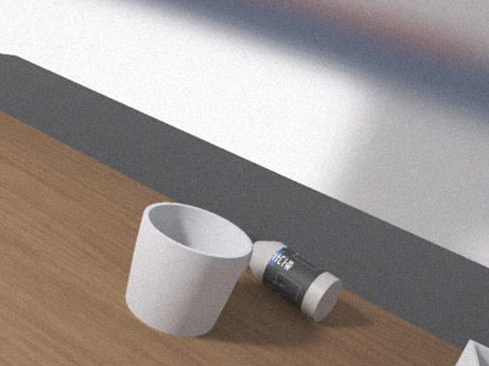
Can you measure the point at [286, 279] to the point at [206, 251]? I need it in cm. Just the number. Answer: 9.4
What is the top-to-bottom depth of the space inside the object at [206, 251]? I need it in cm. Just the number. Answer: 7.3
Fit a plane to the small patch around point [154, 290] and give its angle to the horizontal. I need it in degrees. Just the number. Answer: 84
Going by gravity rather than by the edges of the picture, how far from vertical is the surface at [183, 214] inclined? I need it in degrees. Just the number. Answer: 2
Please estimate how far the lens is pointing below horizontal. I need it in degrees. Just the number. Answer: 15
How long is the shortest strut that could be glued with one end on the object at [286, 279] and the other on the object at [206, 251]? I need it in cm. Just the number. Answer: 4.3
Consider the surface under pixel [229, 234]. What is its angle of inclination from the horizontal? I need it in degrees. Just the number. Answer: 88
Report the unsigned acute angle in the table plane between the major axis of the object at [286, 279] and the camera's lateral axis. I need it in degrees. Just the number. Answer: 38
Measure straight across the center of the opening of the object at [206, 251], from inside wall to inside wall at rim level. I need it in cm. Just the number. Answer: 8.8
